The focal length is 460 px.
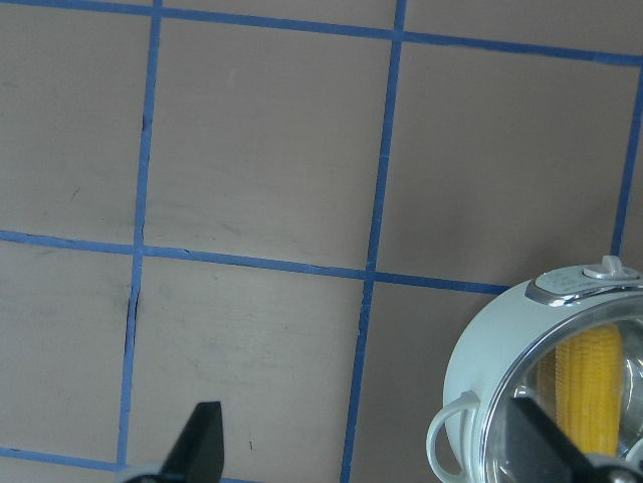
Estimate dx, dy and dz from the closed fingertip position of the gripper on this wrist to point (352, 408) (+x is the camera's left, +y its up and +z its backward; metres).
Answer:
(-0.016, -0.116, -0.324)

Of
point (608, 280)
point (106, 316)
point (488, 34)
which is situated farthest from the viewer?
point (106, 316)

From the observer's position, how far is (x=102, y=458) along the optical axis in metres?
0.498

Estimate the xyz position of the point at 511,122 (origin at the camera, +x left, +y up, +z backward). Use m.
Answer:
(-0.183, 0.117, -0.458)

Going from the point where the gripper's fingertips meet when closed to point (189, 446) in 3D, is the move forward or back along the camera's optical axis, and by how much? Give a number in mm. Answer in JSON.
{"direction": "back", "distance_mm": 42}

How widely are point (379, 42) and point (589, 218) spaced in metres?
0.272

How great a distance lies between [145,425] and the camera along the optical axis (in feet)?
1.619

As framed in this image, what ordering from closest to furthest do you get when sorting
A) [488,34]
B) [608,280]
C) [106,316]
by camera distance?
[608,280] → [488,34] → [106,316]

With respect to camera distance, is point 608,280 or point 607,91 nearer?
point 608,280

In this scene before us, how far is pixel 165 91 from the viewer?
1.529ft

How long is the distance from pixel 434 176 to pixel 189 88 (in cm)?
26.1

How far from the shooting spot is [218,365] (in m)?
0.486

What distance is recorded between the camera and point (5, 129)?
47.4cm

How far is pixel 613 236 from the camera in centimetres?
46.4

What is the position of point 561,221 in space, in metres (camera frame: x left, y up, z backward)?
(-0.235, 0.019, -0.464)

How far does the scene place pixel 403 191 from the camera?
0.467 meters

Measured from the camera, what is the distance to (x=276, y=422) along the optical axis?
48.9 centimetres

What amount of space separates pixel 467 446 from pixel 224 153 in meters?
0.344

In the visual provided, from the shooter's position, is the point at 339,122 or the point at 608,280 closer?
the point at 608,280

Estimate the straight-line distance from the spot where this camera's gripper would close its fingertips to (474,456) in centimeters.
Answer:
24.1

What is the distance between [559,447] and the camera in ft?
0.375

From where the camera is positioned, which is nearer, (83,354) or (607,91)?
(607,91)

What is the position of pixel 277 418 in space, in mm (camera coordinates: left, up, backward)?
(50, -186, -488)

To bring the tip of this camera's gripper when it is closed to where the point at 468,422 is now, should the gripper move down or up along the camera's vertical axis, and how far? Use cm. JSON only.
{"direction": "down", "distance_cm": 8.4}

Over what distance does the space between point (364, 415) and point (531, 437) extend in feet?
1.249

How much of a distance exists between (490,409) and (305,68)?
347mm

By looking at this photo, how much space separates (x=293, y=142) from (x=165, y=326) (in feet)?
0.762
